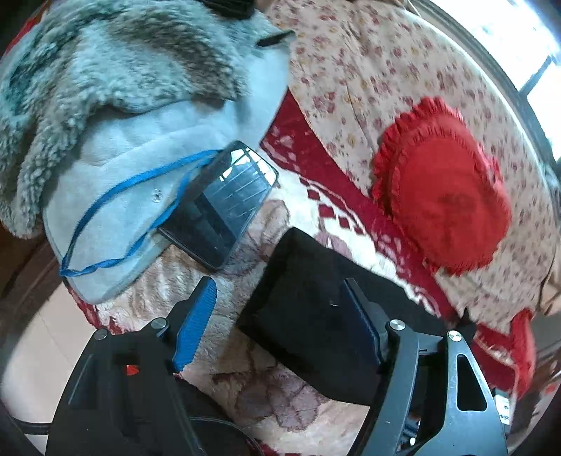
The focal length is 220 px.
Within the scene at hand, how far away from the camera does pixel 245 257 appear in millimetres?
217

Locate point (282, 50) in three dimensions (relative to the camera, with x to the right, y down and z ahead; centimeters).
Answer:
(1.1, -36.8, 32.6)

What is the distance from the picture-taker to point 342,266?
0.216m

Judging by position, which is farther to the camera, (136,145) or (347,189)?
(347,189)

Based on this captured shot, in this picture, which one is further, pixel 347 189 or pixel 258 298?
pixel 347 189

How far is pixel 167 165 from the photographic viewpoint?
0.593 feet

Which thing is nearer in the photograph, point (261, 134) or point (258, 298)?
point (258, 298)

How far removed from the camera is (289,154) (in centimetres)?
35.1

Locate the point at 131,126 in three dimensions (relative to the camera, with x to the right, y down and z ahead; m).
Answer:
(-0.123, -0.089, 0.136)

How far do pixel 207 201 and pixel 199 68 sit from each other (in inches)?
5.78

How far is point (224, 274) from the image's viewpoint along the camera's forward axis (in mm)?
201

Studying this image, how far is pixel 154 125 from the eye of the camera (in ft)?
0.511

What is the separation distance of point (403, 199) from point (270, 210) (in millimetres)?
321

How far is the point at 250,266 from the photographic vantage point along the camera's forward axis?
0.213 meters

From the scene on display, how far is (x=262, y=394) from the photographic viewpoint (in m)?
0.163

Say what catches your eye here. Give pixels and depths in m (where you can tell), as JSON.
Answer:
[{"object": "dark-screened phone", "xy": [224, 207], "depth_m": 0.225}, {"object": "blue cord", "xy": [115, 218]}, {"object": "plush red-and-cream blanket", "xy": [266, 396], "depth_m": 0.163}, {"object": "grey fleecy jacket", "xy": [122, 88], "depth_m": 0.110}, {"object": "red heart-shaped cushion", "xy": [445, 196], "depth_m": 0.350}, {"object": "black pants", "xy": [308, 316]}]

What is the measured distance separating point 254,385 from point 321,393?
0.069 meters

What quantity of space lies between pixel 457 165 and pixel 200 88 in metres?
0.468
